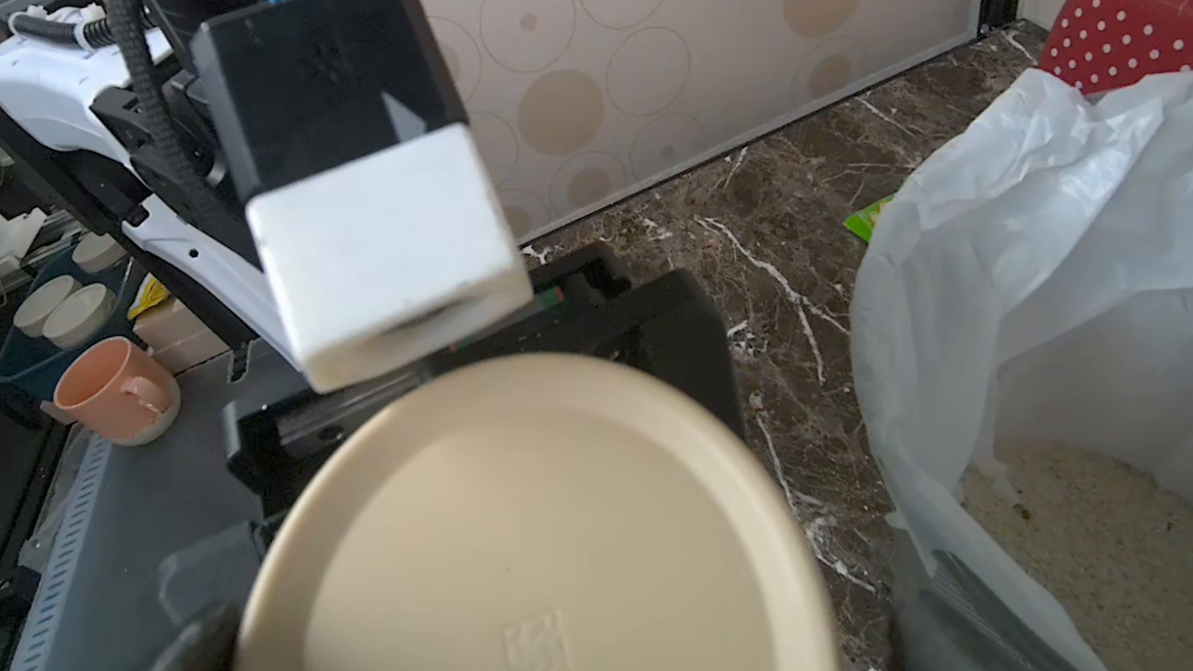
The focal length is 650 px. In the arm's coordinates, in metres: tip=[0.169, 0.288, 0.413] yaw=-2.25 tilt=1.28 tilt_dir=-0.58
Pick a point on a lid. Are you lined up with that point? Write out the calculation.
Lid: pixel (531, 620)
Spot straight below the gripper: (574, 632)
Error right in the picture ≈ -0.002 m
Error up in the picture ≈ -0.003 m
Picture right, in the arm's axes = (cos(yaw), sin(yaw)) = (cos(-2.25), sin(-2.25)) = (-0.628, -0.778)
Picture up, in the arm's axes = (-sin(yaw), cos(yaw)) = (0.778, -0.628)
Move = error right * picture right + error up * picture up = -0.002 * (-0.628, -0.778) + (-0.003) * (0.778, -0.628) = (-0.001, 0.003) m
Target = tip + move = (0.169, 0.288) + (-0.001, 0.003) = (0.168, 0.291) m
Distance to move = sqrt((-0.001)^2 + 0.003^2) = 0.003 m
Lined up (within 0.02 m)? 0.003 < 0.02, so yes
